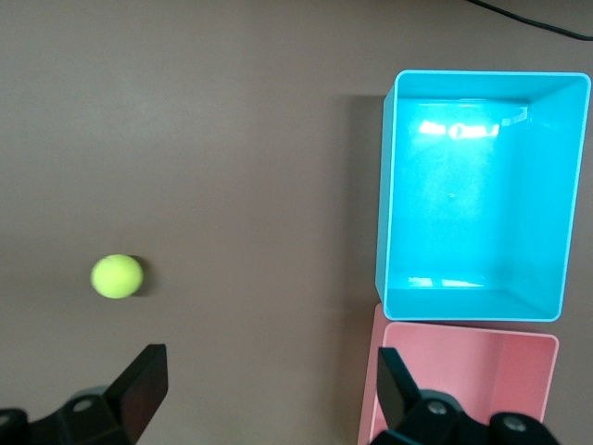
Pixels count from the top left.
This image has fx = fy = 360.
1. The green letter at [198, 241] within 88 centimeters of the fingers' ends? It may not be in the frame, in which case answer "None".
None
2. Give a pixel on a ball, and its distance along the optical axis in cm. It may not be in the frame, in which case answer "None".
[118, 274], 47.8 centimeters
